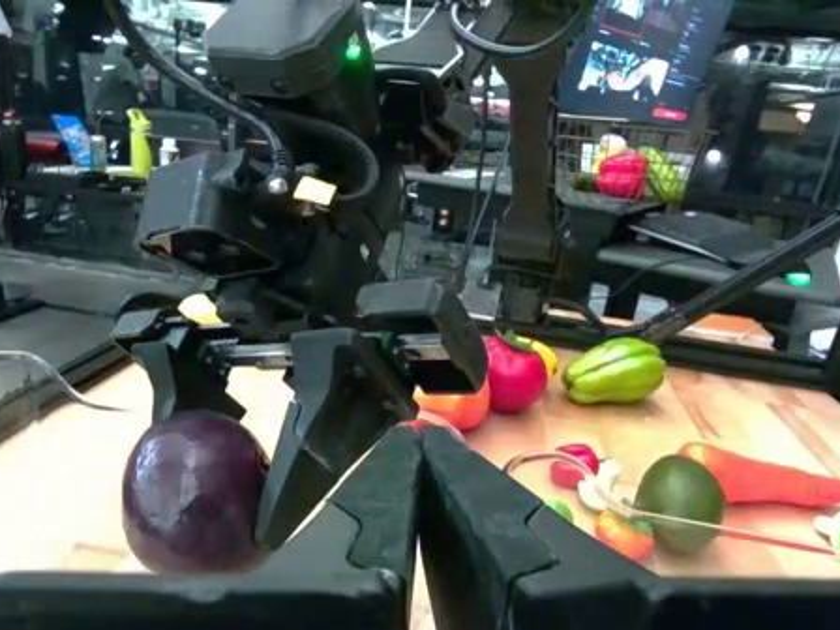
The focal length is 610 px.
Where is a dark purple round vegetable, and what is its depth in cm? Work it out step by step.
Pixel: (195, 475)
Edge pixels: (122, 491), (259, 491)
Span in pixels = 259 - 122 = 137 px
True span ≈ 4.5 cm
Distance from the camera = focal length × true span / span in pixels = 610 × 4.5 / 137 = 20.0 cm
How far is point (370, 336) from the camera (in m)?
0.23
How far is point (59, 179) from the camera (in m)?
1.79
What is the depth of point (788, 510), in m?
0.44
